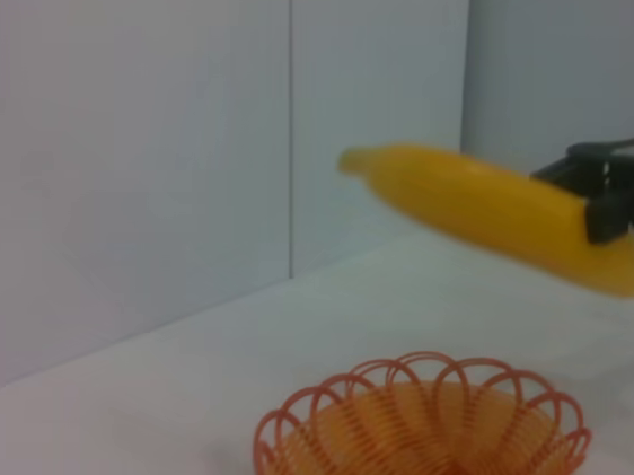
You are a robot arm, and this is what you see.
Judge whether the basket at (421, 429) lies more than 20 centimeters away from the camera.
yes
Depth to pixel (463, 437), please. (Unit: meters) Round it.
around 0.37 meters
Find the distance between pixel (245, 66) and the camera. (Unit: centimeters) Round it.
around 58 centimeters
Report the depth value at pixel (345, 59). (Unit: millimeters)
around 685 millimeters
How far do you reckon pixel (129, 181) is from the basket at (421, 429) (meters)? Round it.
around 0.28 meters
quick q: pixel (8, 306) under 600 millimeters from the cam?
yes
